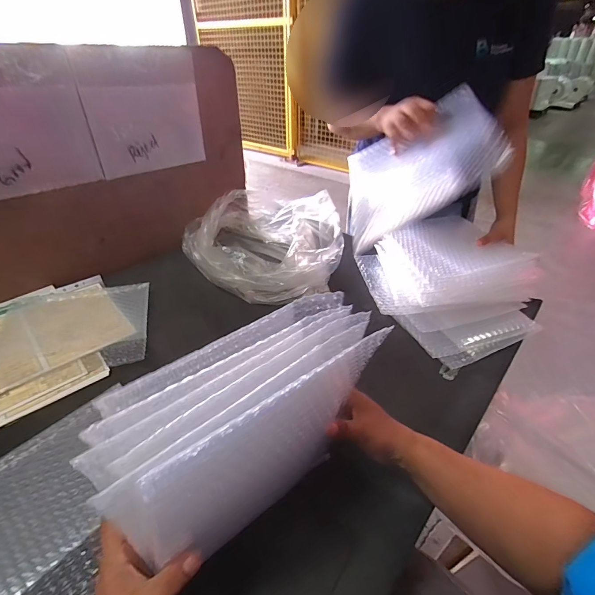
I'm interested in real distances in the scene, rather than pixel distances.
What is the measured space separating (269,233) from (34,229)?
53.3cm

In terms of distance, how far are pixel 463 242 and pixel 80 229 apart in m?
0.84

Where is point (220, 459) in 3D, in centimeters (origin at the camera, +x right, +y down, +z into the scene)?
(-5.2, 11.0, 23.5)

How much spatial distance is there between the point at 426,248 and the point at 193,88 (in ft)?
2.11

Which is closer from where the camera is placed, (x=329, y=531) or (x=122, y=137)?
(x=329, y=531)

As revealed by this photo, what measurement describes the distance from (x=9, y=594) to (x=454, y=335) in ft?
2.24

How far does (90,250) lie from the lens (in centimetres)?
77.9

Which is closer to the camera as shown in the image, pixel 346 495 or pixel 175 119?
pixel 346 495

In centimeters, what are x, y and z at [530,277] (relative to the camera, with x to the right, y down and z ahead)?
(48.0, -4.1, 68.7)

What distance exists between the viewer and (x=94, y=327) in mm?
667

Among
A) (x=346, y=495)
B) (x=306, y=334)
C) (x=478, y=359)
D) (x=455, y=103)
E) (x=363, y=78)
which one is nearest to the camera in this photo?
(x=306, y=334)

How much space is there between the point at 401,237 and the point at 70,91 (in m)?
0.71

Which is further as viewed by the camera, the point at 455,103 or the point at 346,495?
the point at 455,103

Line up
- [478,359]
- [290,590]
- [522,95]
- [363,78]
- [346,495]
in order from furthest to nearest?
[363,78] → [522,95] → [478,359] → [346,495] → [290,590]

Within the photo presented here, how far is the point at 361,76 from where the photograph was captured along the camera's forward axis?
2.584 feet

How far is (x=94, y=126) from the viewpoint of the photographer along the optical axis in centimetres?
68.4

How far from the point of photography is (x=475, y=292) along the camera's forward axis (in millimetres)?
657

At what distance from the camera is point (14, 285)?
71.3 cm

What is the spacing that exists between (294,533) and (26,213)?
2.400ft

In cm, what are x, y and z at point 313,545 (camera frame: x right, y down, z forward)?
(1.8, 26.8, 37.4)

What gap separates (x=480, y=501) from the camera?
0.34 metres

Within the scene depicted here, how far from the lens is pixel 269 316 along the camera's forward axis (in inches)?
12.66

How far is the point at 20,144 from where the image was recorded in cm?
61.7
